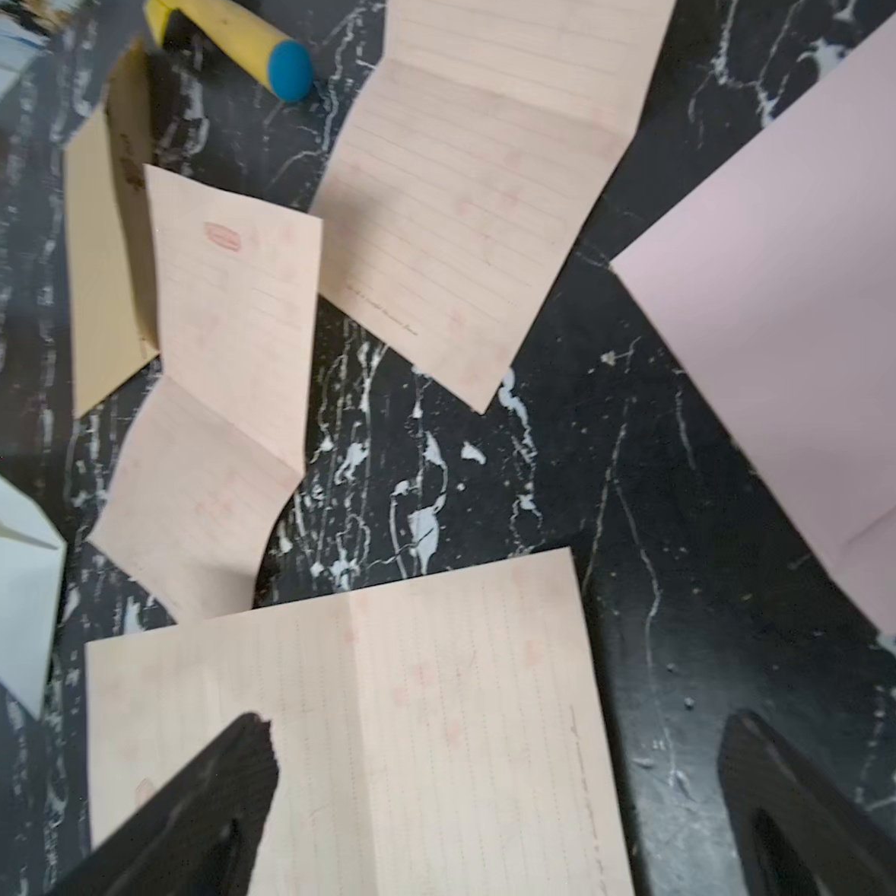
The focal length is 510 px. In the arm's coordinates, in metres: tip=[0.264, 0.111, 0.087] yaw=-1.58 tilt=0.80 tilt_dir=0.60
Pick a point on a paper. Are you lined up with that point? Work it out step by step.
Paper: pixel (497, 111)
Going straight down, the gripper lands at: (625, 656)
Offset right in the picture: about -0.041 m
Offset up in the picture: about 0.189 m
Picture right, in the arm's axes = (cos(yaw), sin(yaw)) = (cos(-1.58), sin(-1.58)) = (-0.009, -1.000)
Picture up, in the arm's axes = (-sin(yaw), cos(yaw)) = (1.000, -0.009)
Move = offset right * picture right + offset up * picture up = -0.041 * (-0.009, -1.000) + 0.189 * (1.000, -0.009) = (0.189, 0.039) m
Target = tip + move = (0.264, 0.111) + (0.189, 0.039) = (0.453, 0.150) m
Distance to move = sqrt(0.189^2 + 0.039^2) = 0.193 m
Lined up (within 0.02 m)? 0.193 >= 0.02, so no
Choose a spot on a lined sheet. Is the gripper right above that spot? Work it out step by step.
Lined sheet: pixel (212, 460)
Going straight down, the gripper lands at: (625, 656)
Offset right in the picture: about -0.213 m
Offset up in the picture: about 0.070 m
Picture right, in the arm's axes = (cos(yaw), sin(yaw)) = (cos(-1.58), sin(-1.58)) = (-0.009, -1.000)
Picture up, in the arm's axes = (-sin(yaw), cos(yaw)) = (1.000, -0.009)
Move = offset right * picture right + offset up * picture up = -0.213 * (-0.009, -1.000) + 0.070 * (1.000, -0.009) = (0.072, 0.212) m
Target = tip + move = (0.264, 0.111) + (0.072, 0.212) = (0.336, 0.323) m
Distance to move = sqrt(0.072^2 + 0.212^2) = 0.224 m
Lined up (within 0.02 m)? 0.224 >= 0.02, so no
